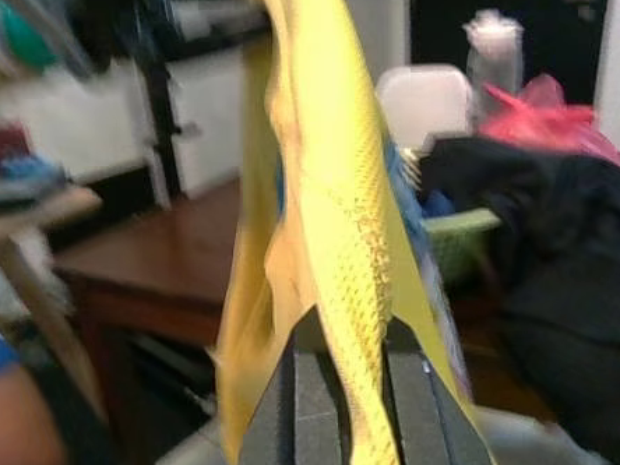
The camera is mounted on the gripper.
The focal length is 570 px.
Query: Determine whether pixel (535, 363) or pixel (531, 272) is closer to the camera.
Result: pixel (535, 363)
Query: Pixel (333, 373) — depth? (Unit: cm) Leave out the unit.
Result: 7.6
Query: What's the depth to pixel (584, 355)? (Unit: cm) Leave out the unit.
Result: 42.6
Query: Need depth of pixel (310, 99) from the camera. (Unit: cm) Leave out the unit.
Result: 10.9
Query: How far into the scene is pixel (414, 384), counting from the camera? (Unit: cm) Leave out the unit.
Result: 7.6
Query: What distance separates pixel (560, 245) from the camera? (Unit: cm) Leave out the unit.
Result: 50.1
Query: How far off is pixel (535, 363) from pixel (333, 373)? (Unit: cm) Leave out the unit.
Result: 41.1
